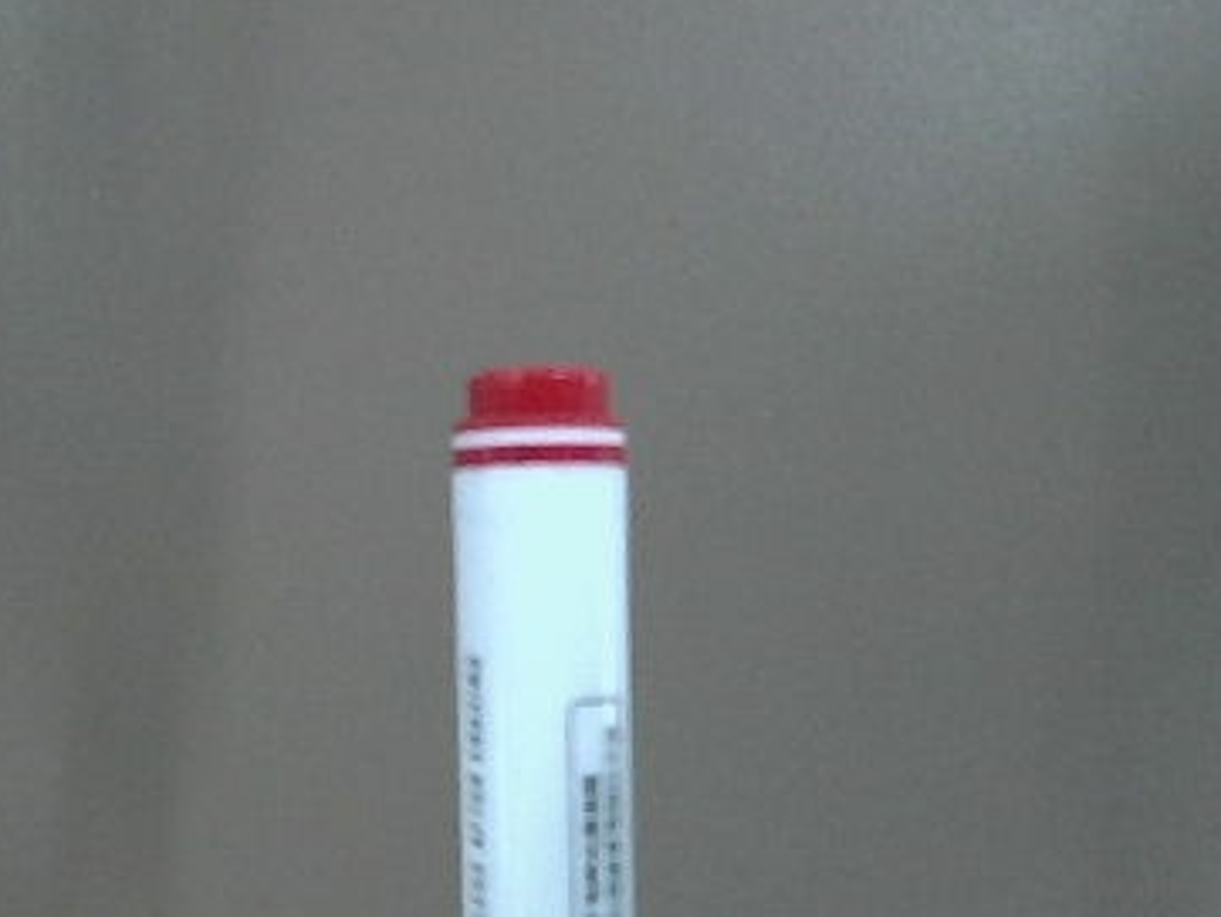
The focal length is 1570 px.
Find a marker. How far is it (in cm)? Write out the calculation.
Position in the image: (542, 444)
Edge pixels: (464, 880), (630, 877)
Apparent size = √((630 − 464)² + (880 − 877)²) = 166 px
Physical size ≈ 1.3 cm
Distance = focal length × physical size / apparent size = 1570 × 1.3 / 166 = 12.3 cm
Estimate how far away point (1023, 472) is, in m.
0.27
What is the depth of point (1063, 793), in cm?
26.5
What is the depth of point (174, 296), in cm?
25.6
